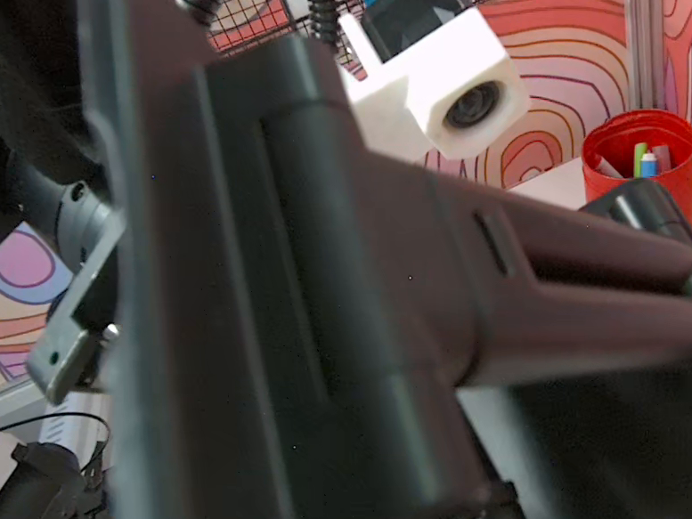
Q: Which of the two, point column 21, row 167 or point column 137, row 249, is further from the camera?
A: point column 21, row 167
Q: depth of point column 284, row 48
[cm]
A: 7.3 centimetres
Q: Point column 35, row 192 and point column 583, row 30: which one is nearer to the camera?
A: point column 35, row 192
Q: How far would I have to move to get from point column 21, row 167 to point column 137, row 249 in a straight line in cm?
A: 20.5 centimetres
Q: How far off is point column 429, row 38 from whoever took this picture in cm?
A: 17.5 centimetres
Q: Estimate how far point column 565, row 17 lies from point column 583, row 30 in the physical scene. [cm]
A: 3.4 centimetres
